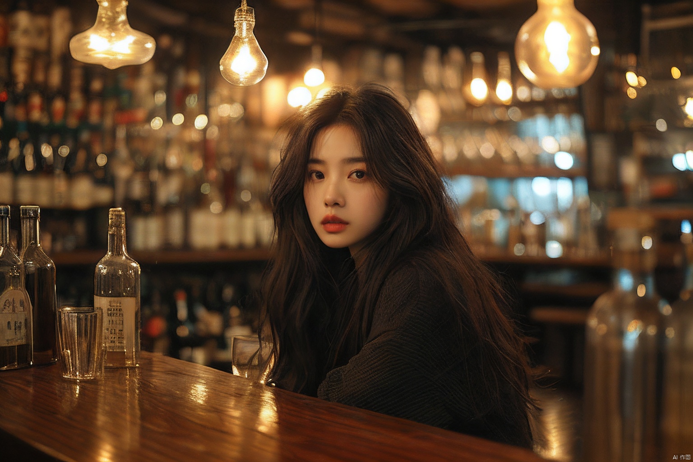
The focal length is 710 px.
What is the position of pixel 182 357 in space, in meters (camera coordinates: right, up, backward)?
(-0.72, -0.56, -3.12)

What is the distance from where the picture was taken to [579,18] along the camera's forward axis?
1.72m

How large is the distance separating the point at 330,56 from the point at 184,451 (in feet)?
11.4

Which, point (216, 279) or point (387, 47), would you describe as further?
point (387, 47)

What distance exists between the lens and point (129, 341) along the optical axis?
1271 mm

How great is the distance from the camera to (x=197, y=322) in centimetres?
321

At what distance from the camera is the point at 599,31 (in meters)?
3.82

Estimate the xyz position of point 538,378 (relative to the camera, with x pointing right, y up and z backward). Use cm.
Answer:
(39, -30, -144)

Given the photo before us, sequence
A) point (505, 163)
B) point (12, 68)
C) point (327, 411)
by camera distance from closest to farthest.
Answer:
point (327, 411)
point (12, 68)
point (505, 163)

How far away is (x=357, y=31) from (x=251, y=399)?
3.37m

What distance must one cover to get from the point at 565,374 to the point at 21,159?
2.81m

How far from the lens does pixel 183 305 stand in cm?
317

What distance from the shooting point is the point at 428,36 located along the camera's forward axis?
169 inches

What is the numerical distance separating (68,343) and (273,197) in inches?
19.3

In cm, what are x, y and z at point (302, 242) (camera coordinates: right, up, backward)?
(-9, -2, -144)

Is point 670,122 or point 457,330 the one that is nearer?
point 457,330

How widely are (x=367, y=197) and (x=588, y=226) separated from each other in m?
2.78

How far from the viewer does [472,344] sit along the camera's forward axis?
113 cm

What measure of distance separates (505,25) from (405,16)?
1.90 ft

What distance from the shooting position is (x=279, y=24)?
3.65 m

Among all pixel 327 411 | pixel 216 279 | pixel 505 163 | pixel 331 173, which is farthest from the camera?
pixel 505 163

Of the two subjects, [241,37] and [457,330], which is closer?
[457,330]

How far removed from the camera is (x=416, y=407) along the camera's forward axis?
1030mm
